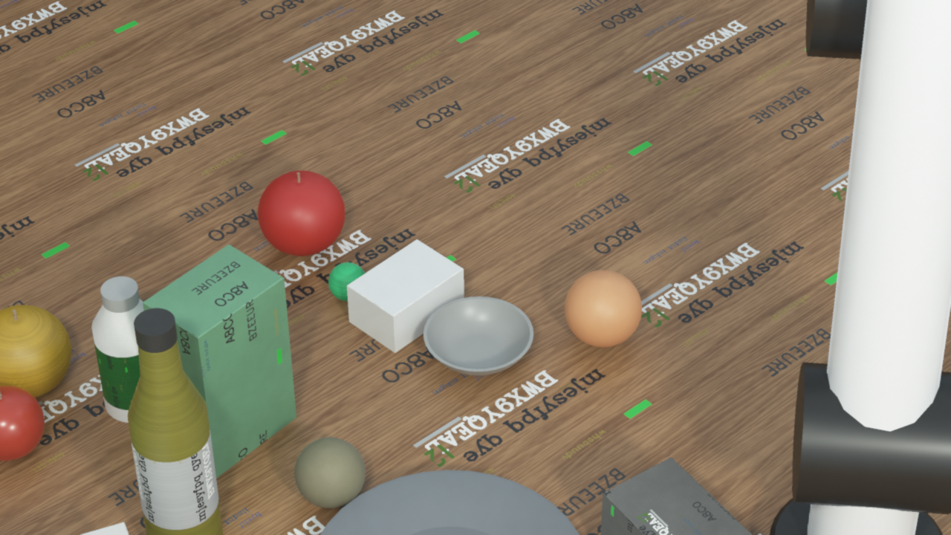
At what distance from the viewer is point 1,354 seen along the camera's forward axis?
1.813 metres

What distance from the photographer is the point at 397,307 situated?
74.02 inches

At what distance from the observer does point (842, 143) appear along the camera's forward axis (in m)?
2.117

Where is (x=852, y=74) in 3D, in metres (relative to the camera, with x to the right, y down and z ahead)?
(0.379, -0.194, 2.201)

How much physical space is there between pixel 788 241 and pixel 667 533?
0.451m

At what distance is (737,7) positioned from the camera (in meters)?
2.293

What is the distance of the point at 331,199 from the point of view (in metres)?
1.965

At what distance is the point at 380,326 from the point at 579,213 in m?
0.252

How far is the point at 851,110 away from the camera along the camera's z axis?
215.7 cm

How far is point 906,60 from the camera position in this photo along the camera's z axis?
4.654 feet

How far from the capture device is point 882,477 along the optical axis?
5.134 feet

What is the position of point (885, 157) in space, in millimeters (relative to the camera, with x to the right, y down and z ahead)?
(273, -73, 1458)

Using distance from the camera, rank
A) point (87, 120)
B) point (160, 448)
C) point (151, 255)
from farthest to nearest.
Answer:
point (87, 120) > point (151, 255) > point (160, 448)

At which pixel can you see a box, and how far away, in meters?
[234, 349], 1.730 meters

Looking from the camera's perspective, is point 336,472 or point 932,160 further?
point 336,472

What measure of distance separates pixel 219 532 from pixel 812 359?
21.03 inches

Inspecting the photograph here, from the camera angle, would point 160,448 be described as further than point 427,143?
No

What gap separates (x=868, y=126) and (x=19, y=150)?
0.964 meters
